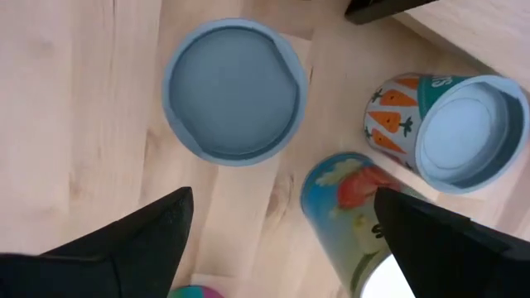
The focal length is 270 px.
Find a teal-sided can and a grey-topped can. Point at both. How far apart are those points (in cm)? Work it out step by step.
Teal-sided can: at (343, 182), depth ≈ 16.9 cm
Grey-topped can: at (445, 121), depth ≈ 14.7 cm
Offset across the image ≈ 6.2 cm
Depth offset = 16.9 - 14.7 = 2.2 cm
Total distance = √(offset across the image² + depth offset²) = √(6.2² + 2.2²) = 6.6 cm
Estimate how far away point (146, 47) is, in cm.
16.1
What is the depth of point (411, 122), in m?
0.14
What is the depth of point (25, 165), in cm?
17.4
